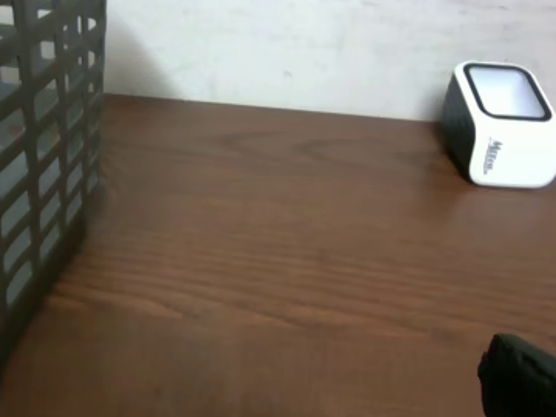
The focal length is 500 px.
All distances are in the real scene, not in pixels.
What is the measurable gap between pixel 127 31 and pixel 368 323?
42.8cm

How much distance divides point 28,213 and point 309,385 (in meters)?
0.181

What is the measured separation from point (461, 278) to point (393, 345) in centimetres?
9.3

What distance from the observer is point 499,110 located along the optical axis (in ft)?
1.622

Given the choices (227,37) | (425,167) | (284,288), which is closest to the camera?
(284,288)

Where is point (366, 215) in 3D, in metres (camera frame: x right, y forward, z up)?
(0.075, 0.440, -0.006)

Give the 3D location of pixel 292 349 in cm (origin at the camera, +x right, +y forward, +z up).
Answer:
(0.8, 31.2, -8.6)

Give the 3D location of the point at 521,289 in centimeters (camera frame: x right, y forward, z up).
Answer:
(17.5, 38.2, -5.8)

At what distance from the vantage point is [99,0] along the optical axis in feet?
0.919

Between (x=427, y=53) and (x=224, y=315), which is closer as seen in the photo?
(x=224, y=315)

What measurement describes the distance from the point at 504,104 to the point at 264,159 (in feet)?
0.780

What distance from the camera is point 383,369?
1.009 ft

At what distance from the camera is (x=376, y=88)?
23.65 inches

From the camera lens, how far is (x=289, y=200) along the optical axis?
44.5cm

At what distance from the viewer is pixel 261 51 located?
1.891ft

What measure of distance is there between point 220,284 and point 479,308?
180 millimetres

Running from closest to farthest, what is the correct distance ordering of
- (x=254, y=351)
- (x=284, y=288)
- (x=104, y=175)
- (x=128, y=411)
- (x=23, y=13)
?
(x=23, y=13), (x=128, y=411), (x=254, y=351), (x=284, y=288), (x=104, y=175)

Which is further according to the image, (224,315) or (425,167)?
(425,167)

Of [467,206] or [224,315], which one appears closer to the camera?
[224,315]

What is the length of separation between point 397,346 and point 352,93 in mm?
359

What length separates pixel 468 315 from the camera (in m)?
0.353

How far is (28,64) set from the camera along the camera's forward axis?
213 mm

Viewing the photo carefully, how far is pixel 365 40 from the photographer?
0.571 meters
